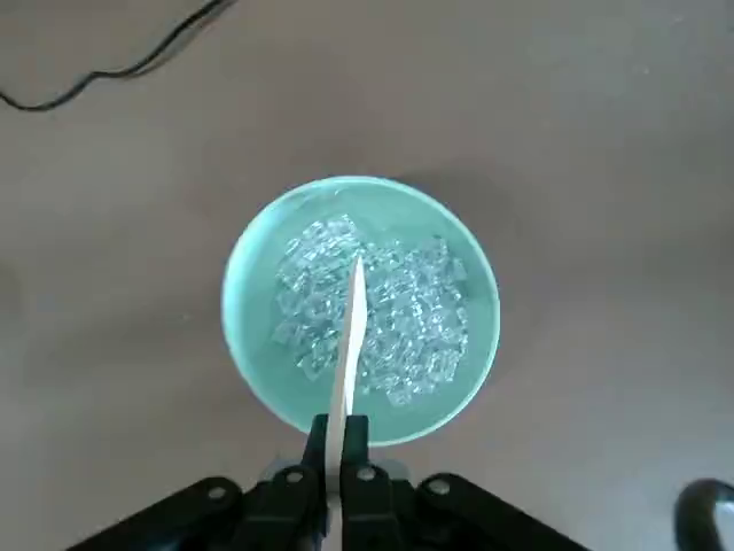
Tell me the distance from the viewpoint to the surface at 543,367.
40.5 centimeters

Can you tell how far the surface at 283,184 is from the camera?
40.5 centimeters

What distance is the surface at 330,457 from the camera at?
12.0 centimeters

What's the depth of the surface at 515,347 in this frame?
40.5 centimeters

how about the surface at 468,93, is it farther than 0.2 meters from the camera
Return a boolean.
true

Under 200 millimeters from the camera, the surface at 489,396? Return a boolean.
false

